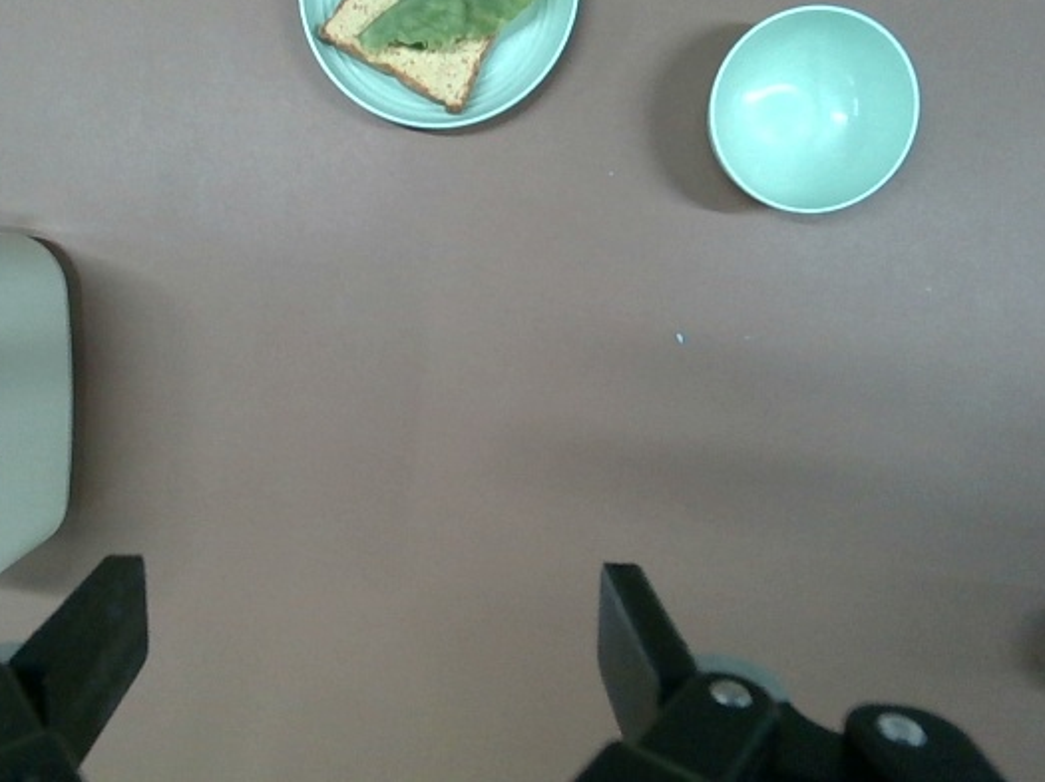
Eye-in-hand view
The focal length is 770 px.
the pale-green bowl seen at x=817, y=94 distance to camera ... 54.0 cm.
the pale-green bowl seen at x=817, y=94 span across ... 13.3 cm.
